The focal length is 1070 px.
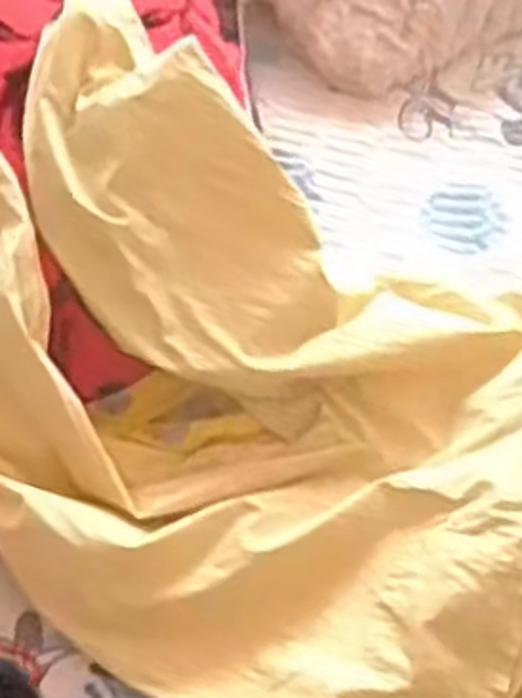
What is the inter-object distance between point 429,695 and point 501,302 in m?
0.39

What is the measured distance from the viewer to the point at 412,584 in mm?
809

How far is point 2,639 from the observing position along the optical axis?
0.84m

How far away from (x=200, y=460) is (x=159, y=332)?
0.11 m

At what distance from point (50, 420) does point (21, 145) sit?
25.1cm

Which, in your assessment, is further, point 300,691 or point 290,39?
point 290,39

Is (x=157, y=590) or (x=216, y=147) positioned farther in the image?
(x=216, y=147)

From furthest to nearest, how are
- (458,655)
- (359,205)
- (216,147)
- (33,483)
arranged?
1. (359,205)
2. (216,147)
3. (33,483)
4. (458,655)

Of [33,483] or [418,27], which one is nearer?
[33,483]

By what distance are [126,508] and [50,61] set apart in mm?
407

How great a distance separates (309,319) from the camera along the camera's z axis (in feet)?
3.04

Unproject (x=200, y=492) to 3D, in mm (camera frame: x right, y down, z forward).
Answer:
(-50, 119, 871)

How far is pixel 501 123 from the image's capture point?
3.958 ft

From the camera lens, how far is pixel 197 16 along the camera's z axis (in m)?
1.12

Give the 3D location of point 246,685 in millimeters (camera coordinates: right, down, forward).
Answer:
(-11, 256, 786)

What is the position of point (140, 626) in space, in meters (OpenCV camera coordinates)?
(-0.095, 0.217, 0.812)

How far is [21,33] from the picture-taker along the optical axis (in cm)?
103.3

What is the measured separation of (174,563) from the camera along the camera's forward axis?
0.82m

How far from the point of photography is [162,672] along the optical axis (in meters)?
0.81

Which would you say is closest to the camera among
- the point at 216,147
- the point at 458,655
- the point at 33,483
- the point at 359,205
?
the point at 458,655

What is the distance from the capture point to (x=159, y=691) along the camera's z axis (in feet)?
2.59

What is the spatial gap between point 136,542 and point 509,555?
0.29 m

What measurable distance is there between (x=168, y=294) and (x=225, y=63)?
1.048 feet
